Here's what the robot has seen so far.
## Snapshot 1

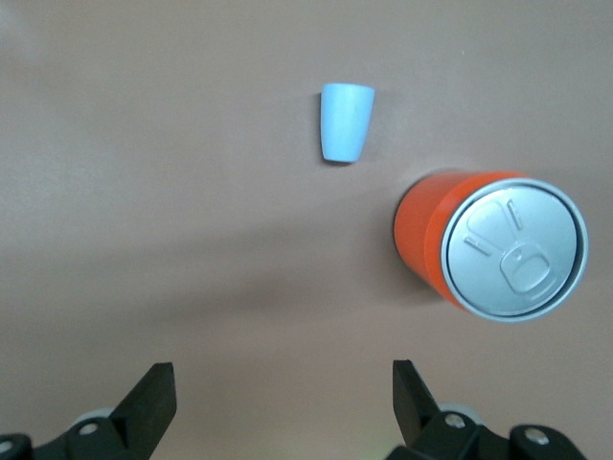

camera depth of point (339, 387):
65.8 cm
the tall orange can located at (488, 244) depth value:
41.1 cm
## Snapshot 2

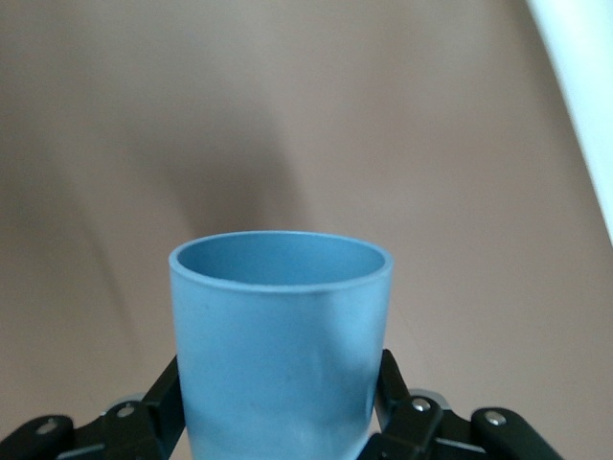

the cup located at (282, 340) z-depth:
11.0 cm
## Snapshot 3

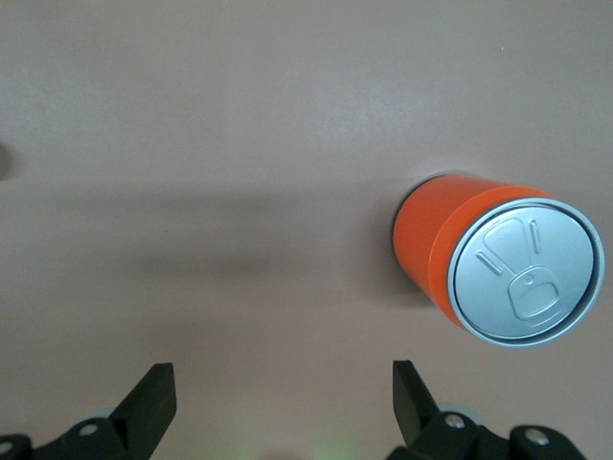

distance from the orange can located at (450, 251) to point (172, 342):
46.9 cm
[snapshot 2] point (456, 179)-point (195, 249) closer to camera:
Point (195, 249)
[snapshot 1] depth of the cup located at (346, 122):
54.5 cm
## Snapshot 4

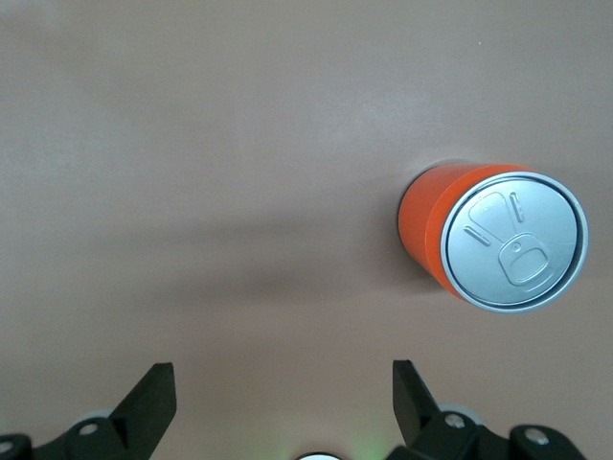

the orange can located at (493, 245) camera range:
41.8 cm
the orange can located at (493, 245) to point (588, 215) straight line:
31.3 cm
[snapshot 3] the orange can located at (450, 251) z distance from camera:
38.4 cm
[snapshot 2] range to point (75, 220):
32.2 cm
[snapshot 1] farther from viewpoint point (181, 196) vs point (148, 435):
Point (181, 196)
